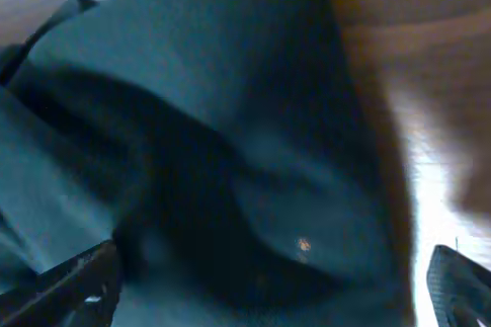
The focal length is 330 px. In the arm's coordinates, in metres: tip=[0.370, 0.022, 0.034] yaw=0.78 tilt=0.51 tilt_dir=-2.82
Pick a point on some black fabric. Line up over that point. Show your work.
Black fabric: at (162, 125)
Where the gripper would land: (308, 232)
Gap right in the image ≈ -0.054 m
Gap up in the image ≈ 0.036 m
Image right, in the arm's axes = (cos(yaw), sin(yaw)) = (cos(0.78), sin(0.78)) = (0.711, 0.703)
Image up, in the arm's axes = (-sin(yaw), cos(yaw)) = (-0.703, 0.711)
Move = gap right · image right + gap up · image up = -0.054 · (0.711, 0.703) + 0.036 · (-0.703, 0.711) = (-0.064, -0.012) m
Goal = tip + move = (0.370, 0.022) + (-0.064, -0.012) = (0.306, 0.010) m
Distance to move = √((-0.064)² + (-0.012)²) = 0.065 m
Lined up before moving (within 0.02 m)? 0.065 ≥ 0.02, so no
